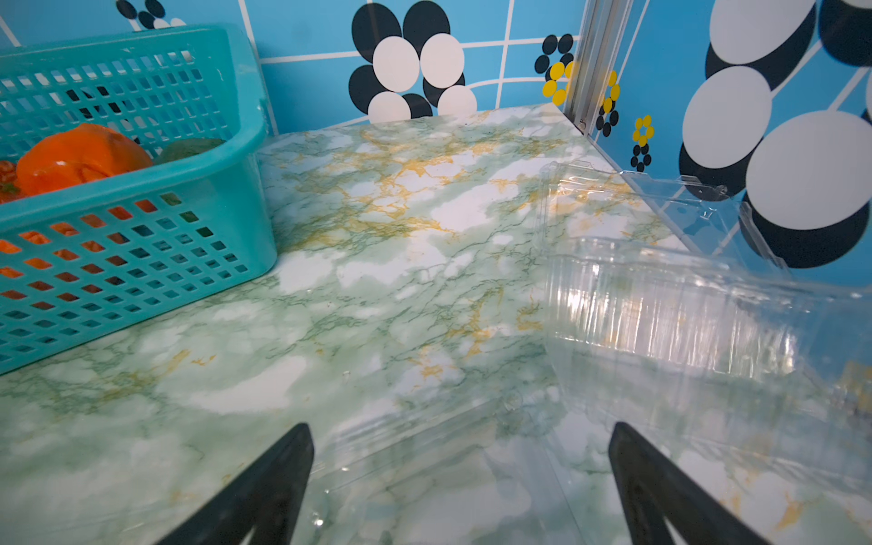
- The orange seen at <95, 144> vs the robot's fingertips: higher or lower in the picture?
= higher
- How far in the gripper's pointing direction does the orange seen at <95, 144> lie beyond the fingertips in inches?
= 7
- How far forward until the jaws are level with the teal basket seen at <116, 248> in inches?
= 3
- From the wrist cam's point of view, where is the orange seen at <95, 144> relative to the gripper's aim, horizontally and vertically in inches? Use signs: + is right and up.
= -11, 2
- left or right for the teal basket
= left
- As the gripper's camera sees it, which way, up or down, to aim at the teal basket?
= up
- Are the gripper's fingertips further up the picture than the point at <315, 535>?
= yes
